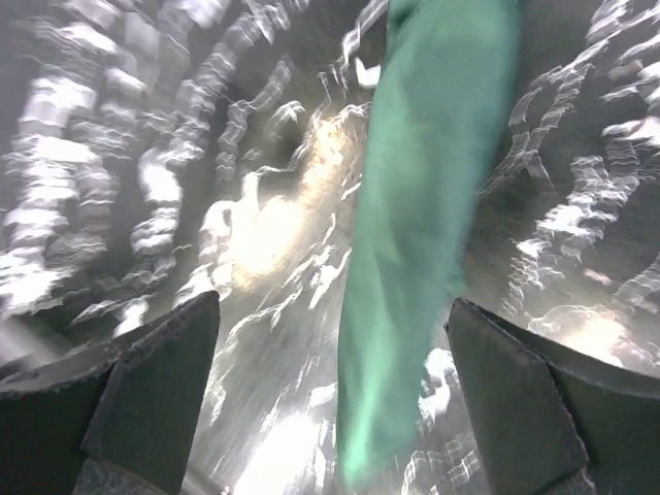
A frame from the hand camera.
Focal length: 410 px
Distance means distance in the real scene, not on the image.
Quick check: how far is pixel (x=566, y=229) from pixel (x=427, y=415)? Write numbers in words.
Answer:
Fourteen centimetres.
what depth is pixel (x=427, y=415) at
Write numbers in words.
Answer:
Twenty-six centimetres.
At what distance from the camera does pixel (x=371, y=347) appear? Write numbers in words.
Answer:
Twenty-two centimetres.
